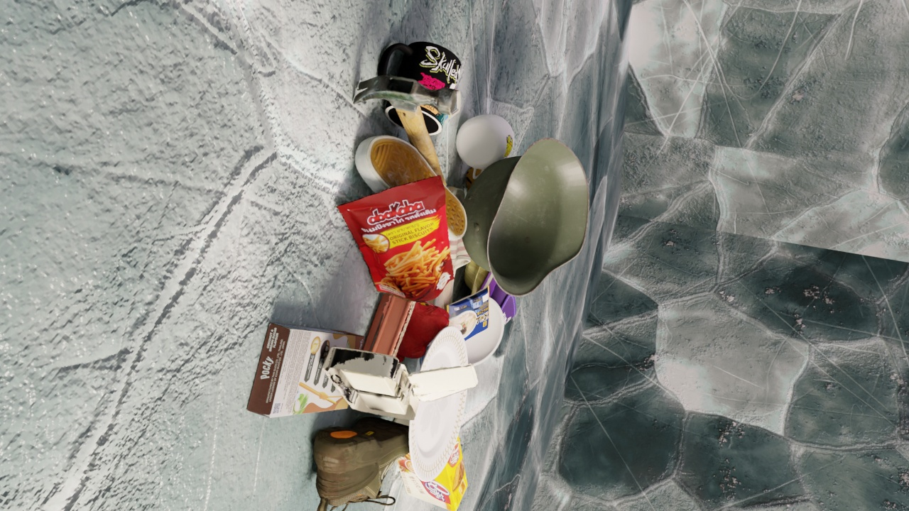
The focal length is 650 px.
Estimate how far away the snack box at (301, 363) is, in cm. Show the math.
Edge pixels: (312, 329), (292, 415)
True span parallel to the image plane ≈ 11.1 cm
Span in pixels = √((312 − 292)² + (415 − 329)²) = 88 px
Distance = focal length × true span ÷ span in pixels = 650 × 11.1 ÷ 88 = 82.0 cm
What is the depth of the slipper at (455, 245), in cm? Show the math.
Edge pixels: (455, 188), (437, 306)
True span parallel to the image plane ≈ 21.8 cm
Span in pixels = √((455 − 437)² + (306 − 188)²) = 119 px
Distance = focal length × true span ÷ span in pixels = 650 × 21.8 ÷ 119 = 119.1 cm
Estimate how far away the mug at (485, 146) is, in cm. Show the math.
Edge pixels: (459, 157), (510, 124)
True span parallel to the image plane ≈ 10.8 cm
Span in pixels = √((510 − 459)² + (157 − 124)²) = 61 px
Distance = focal length × true span ÷ span in pixels = 650 × 10.8 ÷ 61 = 115.1 cm
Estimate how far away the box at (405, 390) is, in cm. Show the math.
Edge pixels: (323, 364), (475, 385)
True span parallel to the image plane ≈ 19.6 cm
Span in pixels = √((475 − 323)² + (385 − 364)²) = 153 px
Distance = focal length × true span ÷ span in pixels = 650 × 19.6 ÷ 153 = 83.3 cm
